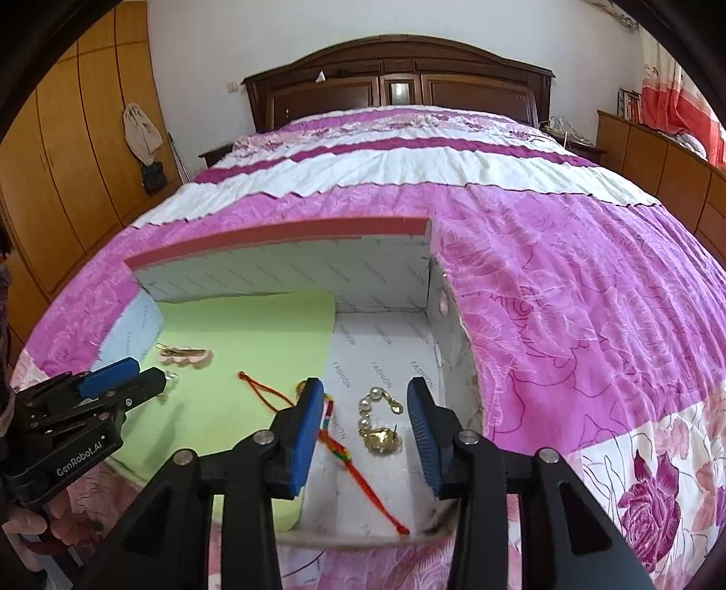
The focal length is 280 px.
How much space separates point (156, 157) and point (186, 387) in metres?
2.37

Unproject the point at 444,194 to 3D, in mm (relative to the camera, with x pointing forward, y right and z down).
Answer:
(372, 119, -178)

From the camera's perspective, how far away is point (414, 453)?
13.8 centimetres

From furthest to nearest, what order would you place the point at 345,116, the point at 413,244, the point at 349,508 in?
the point at 345,116, the point at 413,244, the point at 349,508

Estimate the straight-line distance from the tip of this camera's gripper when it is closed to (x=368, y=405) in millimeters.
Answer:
38

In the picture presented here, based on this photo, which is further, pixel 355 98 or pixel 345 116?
pixel 355 98

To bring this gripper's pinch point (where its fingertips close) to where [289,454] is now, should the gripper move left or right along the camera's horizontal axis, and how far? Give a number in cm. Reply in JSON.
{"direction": "left", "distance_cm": 2.3}

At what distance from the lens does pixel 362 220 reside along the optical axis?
152 mm

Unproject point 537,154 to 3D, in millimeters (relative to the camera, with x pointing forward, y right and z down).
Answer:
(616, 522, -483)

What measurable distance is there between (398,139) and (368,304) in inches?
29.08

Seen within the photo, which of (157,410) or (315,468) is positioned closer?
(315,468)

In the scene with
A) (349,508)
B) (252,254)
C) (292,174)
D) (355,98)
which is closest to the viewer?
(349,508)

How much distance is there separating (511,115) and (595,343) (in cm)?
179.5

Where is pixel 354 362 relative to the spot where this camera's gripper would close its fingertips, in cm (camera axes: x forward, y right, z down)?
(5.7, -0.7, -0.5)

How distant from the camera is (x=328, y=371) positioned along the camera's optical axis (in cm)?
18.4

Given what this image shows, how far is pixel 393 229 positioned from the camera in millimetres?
153

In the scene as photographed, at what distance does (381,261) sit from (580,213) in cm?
37.2

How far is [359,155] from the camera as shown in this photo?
0.59 m

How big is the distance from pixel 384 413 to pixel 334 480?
0.163ft

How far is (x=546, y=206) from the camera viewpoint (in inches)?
13.31

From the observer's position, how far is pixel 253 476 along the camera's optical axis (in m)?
0.06

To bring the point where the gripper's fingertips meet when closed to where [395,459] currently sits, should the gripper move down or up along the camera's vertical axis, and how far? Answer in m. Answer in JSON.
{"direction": "down", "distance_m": 0.042}

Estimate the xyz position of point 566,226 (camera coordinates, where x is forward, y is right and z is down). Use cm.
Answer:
(28.8, 27.3, -12.0)

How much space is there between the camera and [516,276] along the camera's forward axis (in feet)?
0.69

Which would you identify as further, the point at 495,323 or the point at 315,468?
the point at 495,323

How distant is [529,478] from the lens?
61 millimetres

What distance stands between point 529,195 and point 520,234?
17.9cm
